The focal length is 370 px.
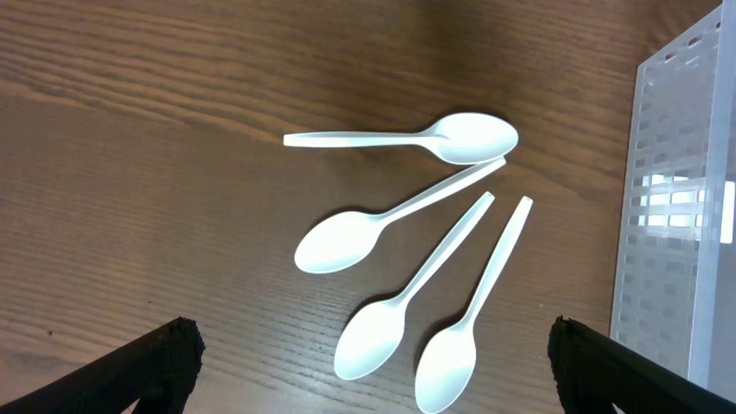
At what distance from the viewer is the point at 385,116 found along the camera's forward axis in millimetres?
279

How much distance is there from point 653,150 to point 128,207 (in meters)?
0.376

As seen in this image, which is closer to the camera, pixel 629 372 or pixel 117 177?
pixel 629 372

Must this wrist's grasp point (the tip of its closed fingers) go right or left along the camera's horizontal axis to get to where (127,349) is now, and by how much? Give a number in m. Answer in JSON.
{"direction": "left", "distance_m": 0.047}

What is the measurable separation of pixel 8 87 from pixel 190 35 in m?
0.146

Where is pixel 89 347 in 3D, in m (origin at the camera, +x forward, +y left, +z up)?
(0.277, 0.211, -0.106)

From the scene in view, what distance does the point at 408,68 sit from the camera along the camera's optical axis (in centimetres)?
28.0

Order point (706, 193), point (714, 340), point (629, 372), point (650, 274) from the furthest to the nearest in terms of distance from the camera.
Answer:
point (714, 340), point (650, 274), point (706, 193), point (629, 372)

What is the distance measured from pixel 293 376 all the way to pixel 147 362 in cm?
22.0

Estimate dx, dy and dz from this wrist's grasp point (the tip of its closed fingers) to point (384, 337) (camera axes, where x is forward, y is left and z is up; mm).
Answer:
(172, -11, -60)

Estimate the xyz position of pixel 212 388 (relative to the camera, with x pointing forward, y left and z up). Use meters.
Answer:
(0.275, 0.118, -0.134)

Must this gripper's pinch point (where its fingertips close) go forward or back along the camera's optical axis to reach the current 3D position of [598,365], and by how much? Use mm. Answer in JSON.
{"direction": "back", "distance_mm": 20}

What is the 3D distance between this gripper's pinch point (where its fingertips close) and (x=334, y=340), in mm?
192

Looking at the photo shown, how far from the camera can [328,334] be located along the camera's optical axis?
0.275 metres

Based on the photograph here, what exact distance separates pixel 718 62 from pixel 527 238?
144 mm

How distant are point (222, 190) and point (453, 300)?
0.625ft

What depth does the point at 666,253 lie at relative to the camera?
0.221m

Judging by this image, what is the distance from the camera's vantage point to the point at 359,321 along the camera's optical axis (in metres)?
0.268

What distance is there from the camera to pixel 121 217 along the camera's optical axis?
28.0 centimetres

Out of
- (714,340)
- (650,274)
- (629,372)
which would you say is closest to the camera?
(629,372)

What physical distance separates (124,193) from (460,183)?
25.3cm

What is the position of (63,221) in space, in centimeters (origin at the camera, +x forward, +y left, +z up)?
(28.1, 23.3, -1.1)

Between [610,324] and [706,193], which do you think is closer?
[706,193]

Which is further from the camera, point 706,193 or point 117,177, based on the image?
point 117,177

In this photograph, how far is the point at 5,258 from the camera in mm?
280

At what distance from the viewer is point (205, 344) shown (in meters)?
0.276

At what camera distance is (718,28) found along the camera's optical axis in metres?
0.203
